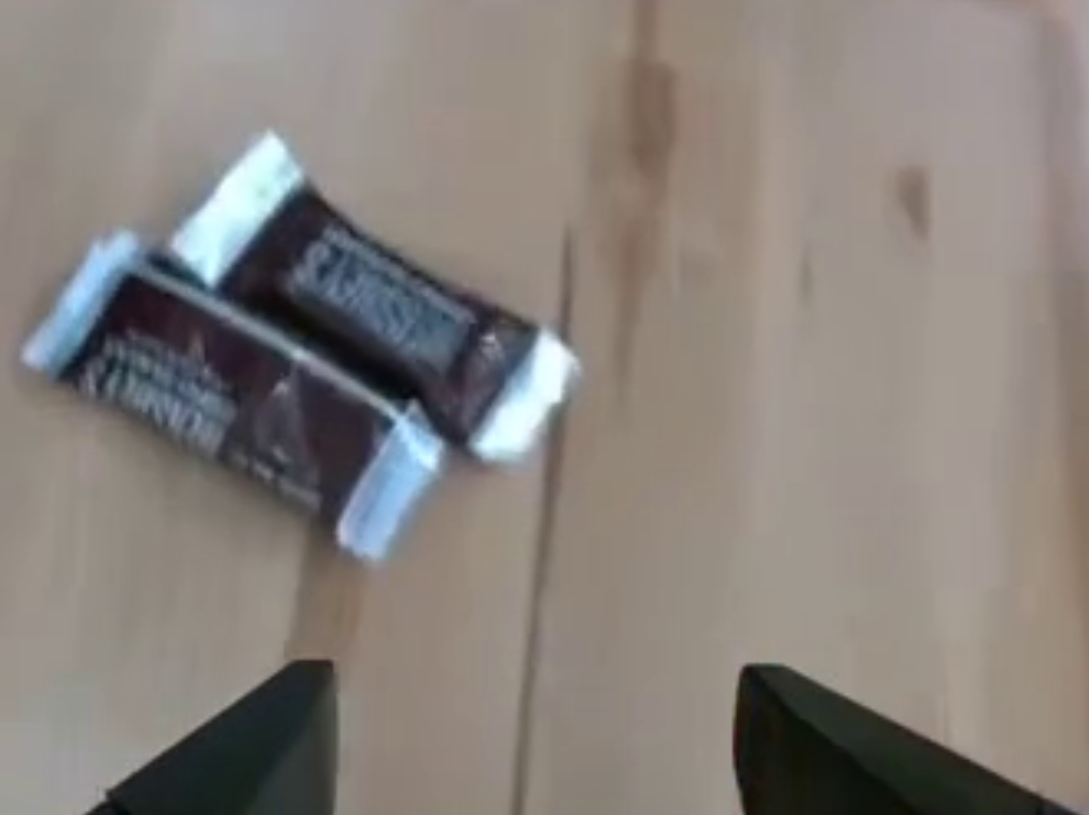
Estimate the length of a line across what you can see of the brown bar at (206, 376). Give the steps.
True size ≈ 7.5 cm
Opposite edges: (67, 292), (417, 504)
Apparent size = √((417 - 67)² + (504 - 292)²) = 409 px
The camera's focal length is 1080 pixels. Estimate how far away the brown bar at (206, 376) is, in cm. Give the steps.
Depth = focal length × true size / apparent size = 1080 × 7.5 / 409 = 19.8 cm
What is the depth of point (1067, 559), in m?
0.231
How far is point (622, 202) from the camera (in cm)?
23.7
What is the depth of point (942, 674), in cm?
21.7
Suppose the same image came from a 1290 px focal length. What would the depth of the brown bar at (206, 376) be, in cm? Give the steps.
Depth = focal length × true size / apparent size = 1290 × 7.5 / 409 = 23.7 cm
